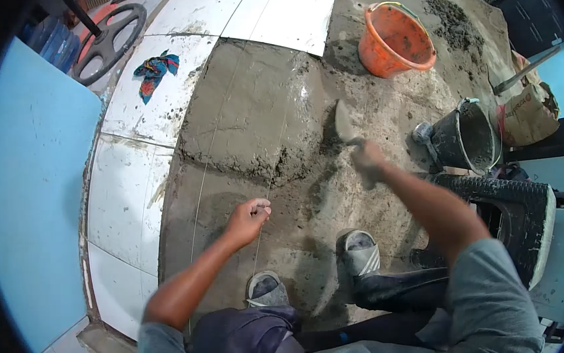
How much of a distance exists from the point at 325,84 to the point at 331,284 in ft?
2.135

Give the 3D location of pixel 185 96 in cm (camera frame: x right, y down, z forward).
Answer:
(-28.9, -23.3, 52.3)

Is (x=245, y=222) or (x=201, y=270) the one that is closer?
(x=201, y=270)

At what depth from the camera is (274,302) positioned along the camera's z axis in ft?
1.670

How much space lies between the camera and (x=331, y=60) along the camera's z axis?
61.5 cm

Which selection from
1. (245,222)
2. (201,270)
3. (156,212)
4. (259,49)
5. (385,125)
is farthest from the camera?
(385,125)

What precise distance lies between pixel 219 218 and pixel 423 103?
2.819ft

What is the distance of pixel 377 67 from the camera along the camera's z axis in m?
0.571

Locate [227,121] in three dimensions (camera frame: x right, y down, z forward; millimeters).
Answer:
(-153, -151, 541)

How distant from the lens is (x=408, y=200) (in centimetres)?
35.0

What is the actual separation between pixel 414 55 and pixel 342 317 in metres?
0.988

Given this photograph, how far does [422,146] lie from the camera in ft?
2.117

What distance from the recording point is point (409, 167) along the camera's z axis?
2.031 feet

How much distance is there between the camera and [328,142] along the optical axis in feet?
1.978

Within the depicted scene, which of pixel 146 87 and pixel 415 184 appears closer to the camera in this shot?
pixel 415 184

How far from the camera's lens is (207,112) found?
1.776 feet

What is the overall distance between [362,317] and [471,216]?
0.597 meters

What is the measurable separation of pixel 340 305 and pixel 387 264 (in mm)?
220

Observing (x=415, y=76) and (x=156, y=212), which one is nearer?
(x=156, y=212)

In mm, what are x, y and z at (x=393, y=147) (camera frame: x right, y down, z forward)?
(376, -100, 615)

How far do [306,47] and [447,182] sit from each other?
651 mm

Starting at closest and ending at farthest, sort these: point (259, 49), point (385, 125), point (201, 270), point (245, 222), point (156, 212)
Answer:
point (201, 270) < point (245, 222) < point (156, 212) < point (259, 49) < point (385, 125)

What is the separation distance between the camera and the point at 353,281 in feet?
1.862
